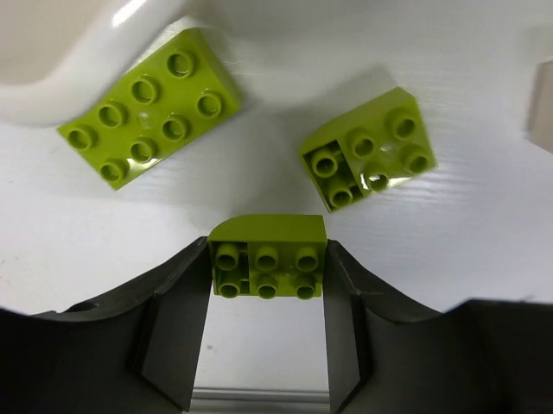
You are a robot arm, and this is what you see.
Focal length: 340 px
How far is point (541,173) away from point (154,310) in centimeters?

17.4

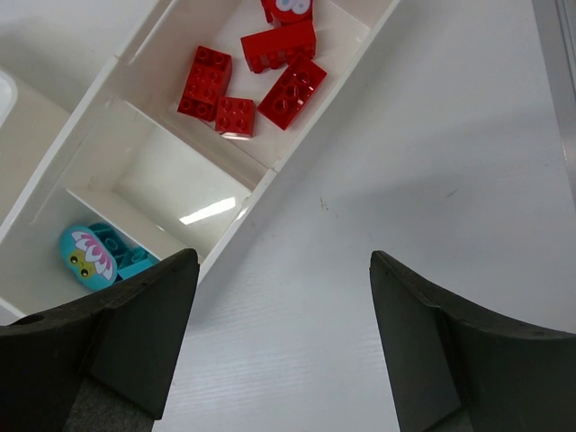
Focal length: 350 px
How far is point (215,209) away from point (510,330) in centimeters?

29.7

